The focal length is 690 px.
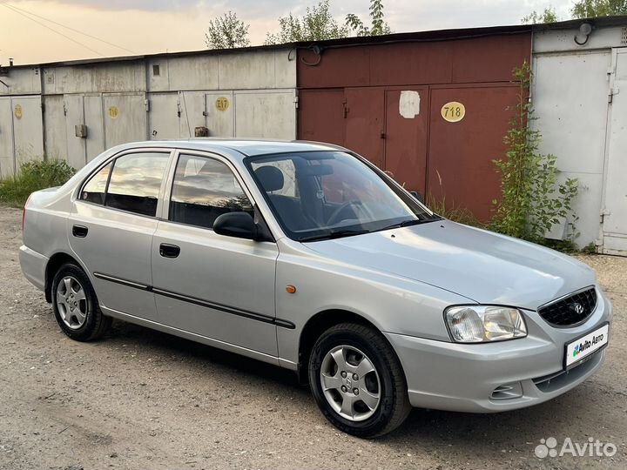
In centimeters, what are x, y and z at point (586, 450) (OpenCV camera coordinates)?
(153, 120, 384)

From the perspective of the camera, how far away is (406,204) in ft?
16.9

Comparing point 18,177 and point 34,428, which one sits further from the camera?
point 18,177

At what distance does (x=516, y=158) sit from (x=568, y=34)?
1.80m

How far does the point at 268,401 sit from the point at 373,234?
1.31m

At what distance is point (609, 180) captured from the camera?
360 inches

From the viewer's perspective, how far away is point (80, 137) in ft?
56.6

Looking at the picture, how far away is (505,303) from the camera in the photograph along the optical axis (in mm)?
3615

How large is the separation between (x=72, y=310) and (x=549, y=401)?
3834mm

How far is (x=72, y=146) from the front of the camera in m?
17.5

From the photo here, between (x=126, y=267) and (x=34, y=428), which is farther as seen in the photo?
(x=126, y=267)

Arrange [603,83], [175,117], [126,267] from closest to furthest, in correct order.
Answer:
[126,267] < [603,83] < [175,117]

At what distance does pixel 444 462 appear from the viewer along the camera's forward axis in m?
3.70

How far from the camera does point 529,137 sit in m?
9.86

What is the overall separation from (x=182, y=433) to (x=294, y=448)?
71 centimetres

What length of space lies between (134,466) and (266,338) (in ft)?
3.66

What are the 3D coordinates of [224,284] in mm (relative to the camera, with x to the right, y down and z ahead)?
(-585, 322, 4496)

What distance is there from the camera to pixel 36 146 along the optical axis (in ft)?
61.0

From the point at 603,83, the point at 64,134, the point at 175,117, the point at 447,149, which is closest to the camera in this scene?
the point at 603,83

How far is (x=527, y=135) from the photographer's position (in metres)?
9.83

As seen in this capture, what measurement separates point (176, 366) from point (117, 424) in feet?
3.43

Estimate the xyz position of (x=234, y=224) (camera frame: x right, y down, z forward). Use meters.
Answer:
(-0.49, -0.07, 4.25)
